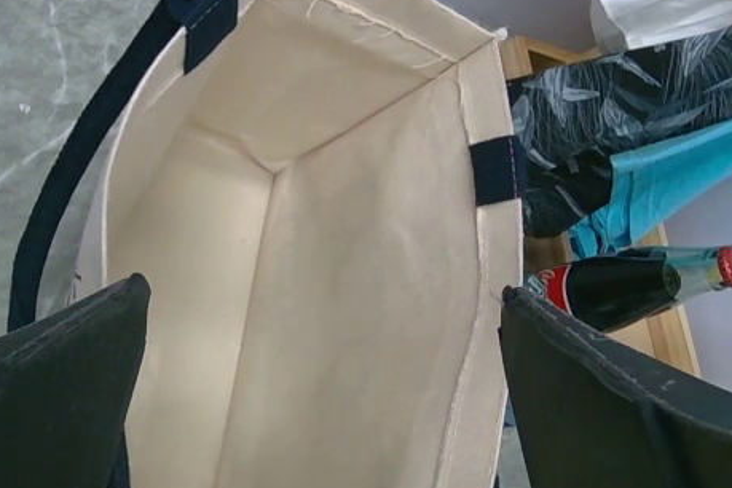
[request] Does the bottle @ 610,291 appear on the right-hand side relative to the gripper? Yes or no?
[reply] yes
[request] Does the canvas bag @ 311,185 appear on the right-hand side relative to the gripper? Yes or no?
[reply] no
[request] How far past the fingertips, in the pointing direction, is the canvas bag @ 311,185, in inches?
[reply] 9.8 in
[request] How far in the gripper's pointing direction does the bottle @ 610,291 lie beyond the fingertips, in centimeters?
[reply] 17.7 cm
